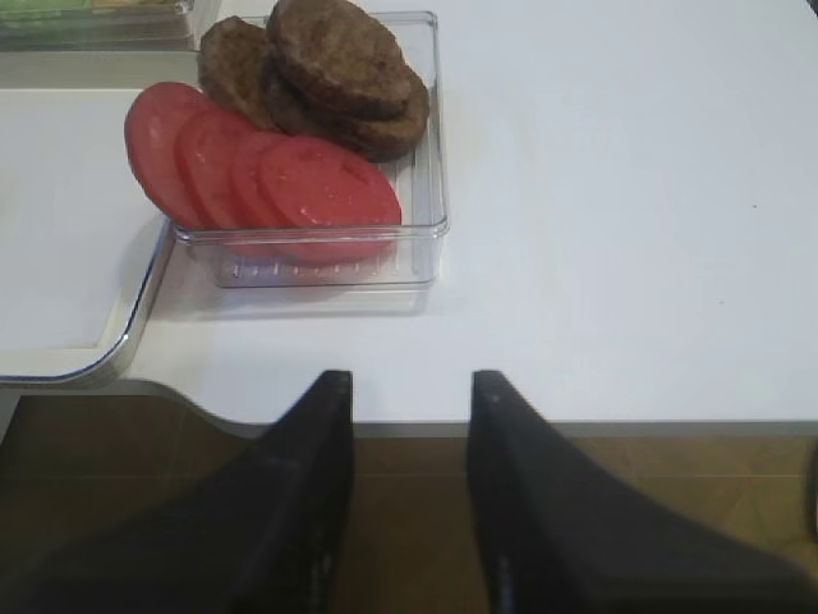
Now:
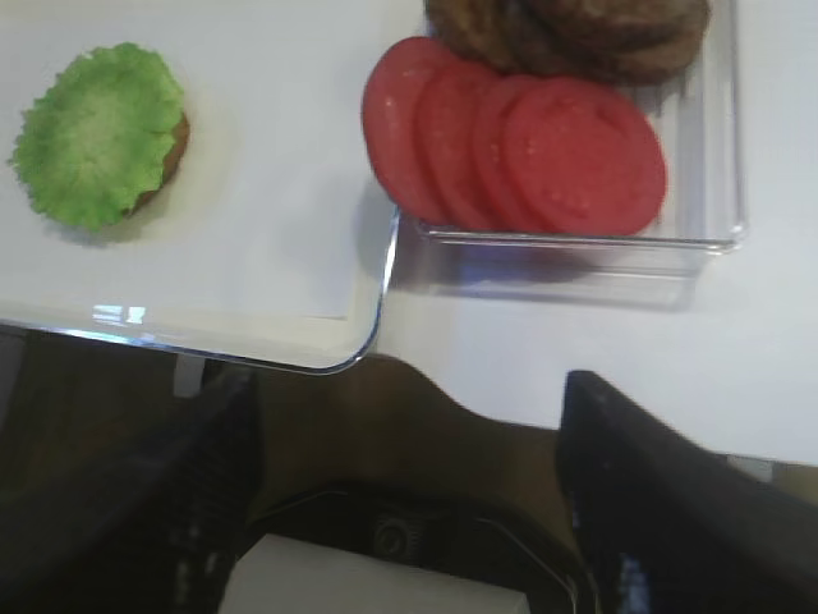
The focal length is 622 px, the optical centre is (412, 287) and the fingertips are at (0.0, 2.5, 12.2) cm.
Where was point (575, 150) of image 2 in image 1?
[324, 185]
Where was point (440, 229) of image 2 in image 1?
[196, 231]
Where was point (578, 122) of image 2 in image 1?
[327, 169]
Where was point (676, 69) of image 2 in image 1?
[404, 142]
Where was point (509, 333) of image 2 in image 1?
[267, 346]
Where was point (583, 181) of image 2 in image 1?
[330, 207]
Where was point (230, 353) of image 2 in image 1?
out of view
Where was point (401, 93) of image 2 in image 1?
[166, 119]
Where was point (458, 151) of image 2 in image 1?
[218, 171]
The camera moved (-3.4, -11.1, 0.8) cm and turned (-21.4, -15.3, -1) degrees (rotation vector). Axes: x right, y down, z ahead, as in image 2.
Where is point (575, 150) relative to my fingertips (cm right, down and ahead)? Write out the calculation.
Match in image 1: (324, 185)
Lens distortion: small
Corrected for the turn = (324, 185) rotated by (21.4, 15.3, 1) degrees = (497, -84)
Parallax in y = -84 - 150 = -234 px
Pixels from centre = -84 - 287 = -371 px
Depth = (focal length * move down - pixels from centre * move ahead) / parallax = (622 * (-11.1) - (-371) * 0.8) / (-234) = (-6904.2 - (-296.8)) / (-234) = -6607.4 / (-234) = 28.2 cm
Right of the camera = (x - centre x) * depth / focal length = (575 - 412) * 28.2 / 622 = 7.4 cm
Down from the camera = (y - centre y) * depth / focal length = (150 - 287) * 28.2 / 622 = -6.2 cm
Offset = (right, down, depth) - fingertips = (7.4, -6.2, 28.2) - (0.0, 2.5, 12.2) = (7.4, -8.7, 16.0) cm
If I closed now, would that point be between the fingertips? no
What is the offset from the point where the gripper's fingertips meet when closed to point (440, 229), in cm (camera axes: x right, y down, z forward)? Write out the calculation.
Match in image 1: (196, 231)
Lens distortion: small
Corrected for the turn = (196, 231) rotated by (21.4, 15.3, 1) degrees = (362, -17)
Parallax in y = -17 - 229 = -246 px
Pixels from centre = -17 - 287 = -304 px
Depth = (focal length * move down - pixels from centre * move ahead) / parallax = (622 * (-11.1) - (-304) * 0.8) / (-246) = (-6904.2 - (-243.2)) / (-246) = -6661 / (-246) = 27.1 cm
Right of the camera = (x - centre x) * depth / focal length = (440 - 412) * 27.1 / 622 = 1.2 cm
Down from the camera = (y - centre y) * depth / focal length = (229 - 287) * 27.1 / 622 = -2.5 cm
Offset = (right, down, depth) - fingertips = (1.2, -2.5, 27.1) - (0.0, 2.5, 12.2) = (1.2, -5.0, 14.9) cm
If I closed now, would that point be between the fingertips? no
